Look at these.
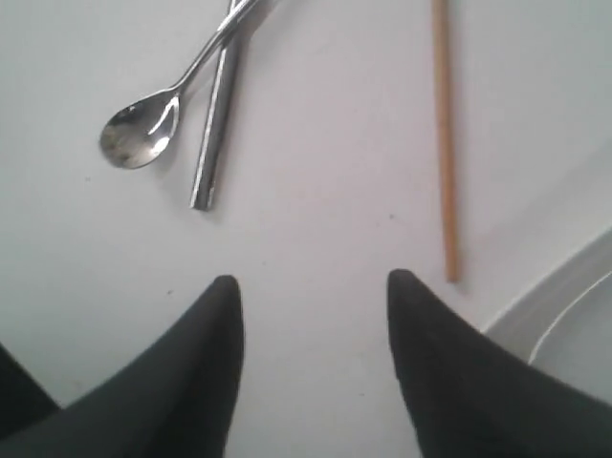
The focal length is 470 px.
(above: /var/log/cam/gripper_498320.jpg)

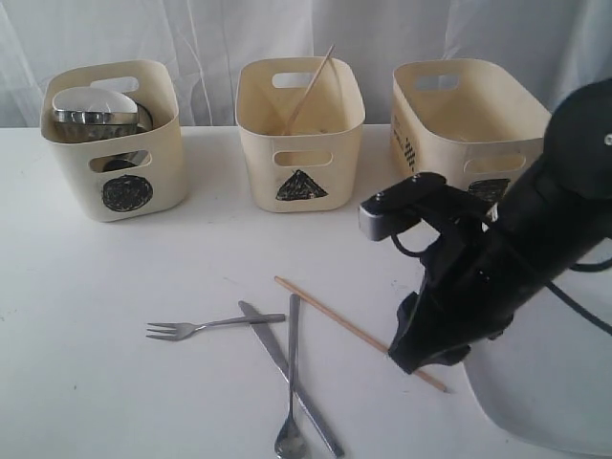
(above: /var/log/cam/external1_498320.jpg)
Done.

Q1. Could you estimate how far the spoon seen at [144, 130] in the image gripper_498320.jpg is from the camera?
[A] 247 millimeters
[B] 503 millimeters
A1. [A]

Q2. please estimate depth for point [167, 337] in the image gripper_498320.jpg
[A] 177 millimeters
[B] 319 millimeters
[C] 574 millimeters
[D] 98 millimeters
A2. [D]

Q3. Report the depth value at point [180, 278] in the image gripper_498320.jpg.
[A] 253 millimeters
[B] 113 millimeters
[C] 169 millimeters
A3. [A]

